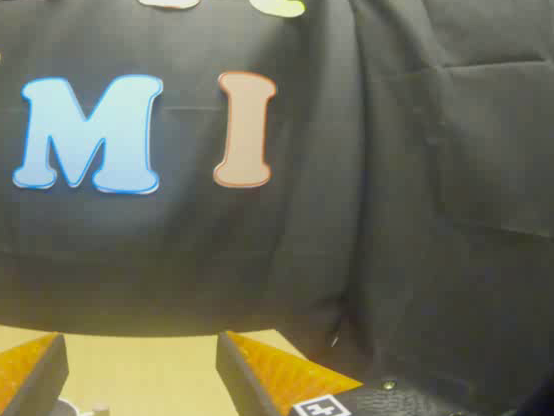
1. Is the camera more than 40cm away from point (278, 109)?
yes
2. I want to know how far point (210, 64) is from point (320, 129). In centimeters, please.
approx. 34.6cm
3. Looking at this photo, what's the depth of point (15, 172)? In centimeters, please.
approx. 54.5cm
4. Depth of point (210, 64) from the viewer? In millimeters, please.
approx. 738mm
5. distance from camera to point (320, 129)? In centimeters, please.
approx. 85.7cm
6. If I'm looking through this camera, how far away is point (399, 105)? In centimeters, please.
approx. 77.8cm
